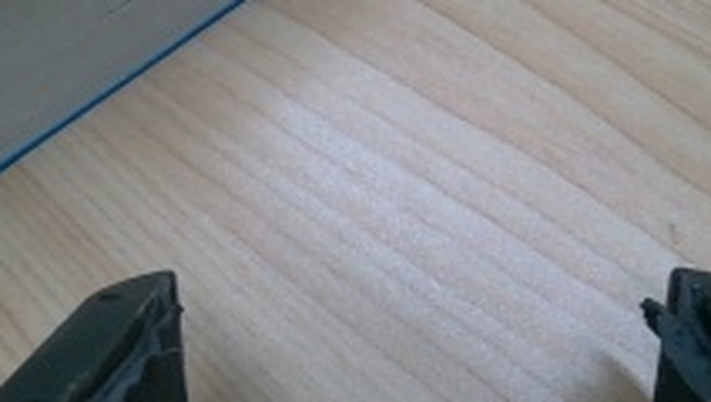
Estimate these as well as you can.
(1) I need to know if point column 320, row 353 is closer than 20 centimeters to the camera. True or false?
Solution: true
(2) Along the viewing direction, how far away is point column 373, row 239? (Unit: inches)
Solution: 4.7 inches or so.
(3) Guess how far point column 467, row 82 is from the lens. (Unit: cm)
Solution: Close to 13.7 centimeters.
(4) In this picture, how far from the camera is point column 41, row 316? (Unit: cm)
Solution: That's 11.0 centimeters.
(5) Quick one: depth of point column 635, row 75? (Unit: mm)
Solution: Roughly 138 millimeters.
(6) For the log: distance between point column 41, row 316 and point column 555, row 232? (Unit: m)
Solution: Somewhere around 0.082 meters.
